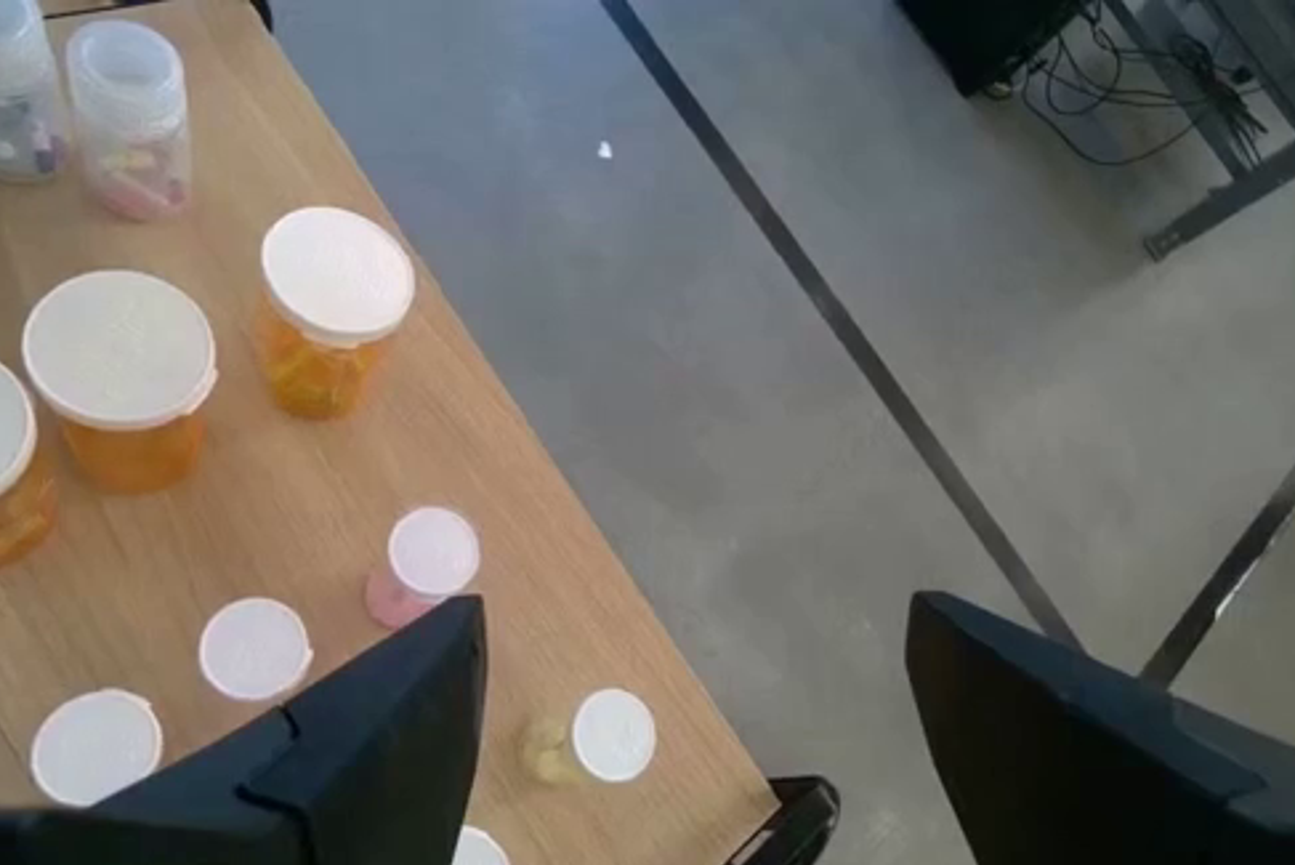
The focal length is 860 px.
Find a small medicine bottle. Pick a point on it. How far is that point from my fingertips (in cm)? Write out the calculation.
Where the fingertips would meet: at (713, 632), depth ~ 10.9 cm
Small medicine bottle: at (336, 264), depth ~ 26.4 cm
Forward = object depth - fingertip depth = 26.4 - 10.9 = 15.5 cm
Right of the fingertips ~ -10.1 cm
Down from the fingertips ~ -8.6 cm
Total distance = sqrt(forward**2 + right**2 + down**2) = sqrt(15.5**2 + (-10.1)**2 + (-8.6)**2) = 20.4 cm
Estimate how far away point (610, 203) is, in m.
1.706
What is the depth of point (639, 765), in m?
0.252
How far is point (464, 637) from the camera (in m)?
0.093
